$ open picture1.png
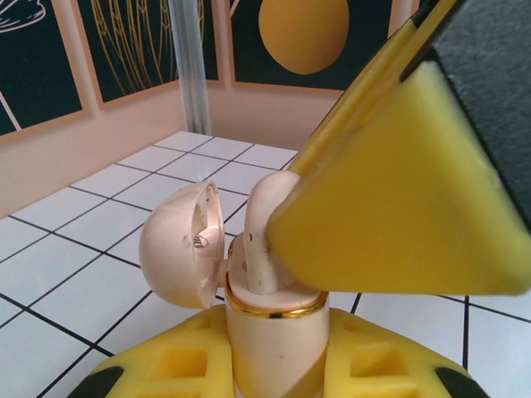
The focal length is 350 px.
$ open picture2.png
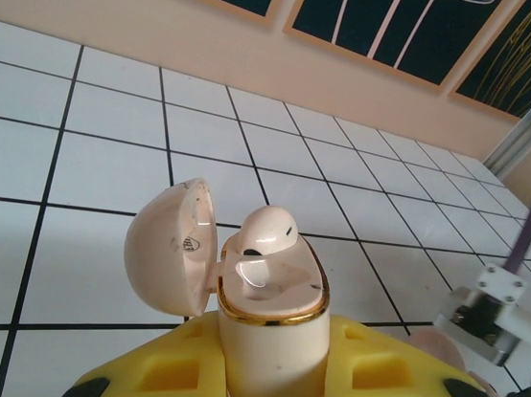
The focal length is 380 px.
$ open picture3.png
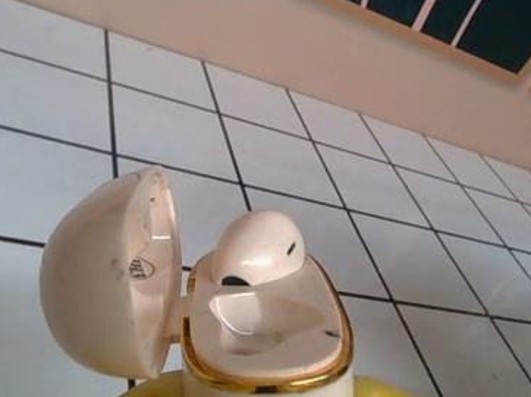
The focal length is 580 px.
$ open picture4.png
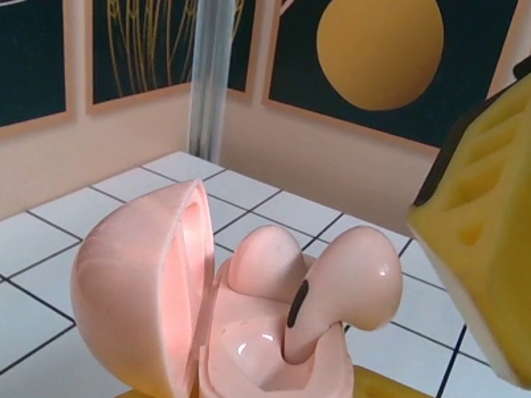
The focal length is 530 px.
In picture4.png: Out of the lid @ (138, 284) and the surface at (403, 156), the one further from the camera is the surface at (403, 156).
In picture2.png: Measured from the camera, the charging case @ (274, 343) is 0.064 metres away.
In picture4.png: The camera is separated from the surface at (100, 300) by 0.080 metres.
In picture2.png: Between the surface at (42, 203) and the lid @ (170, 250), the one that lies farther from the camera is the surface at (42, 203).
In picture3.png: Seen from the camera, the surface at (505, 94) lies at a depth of 0.719 metres.
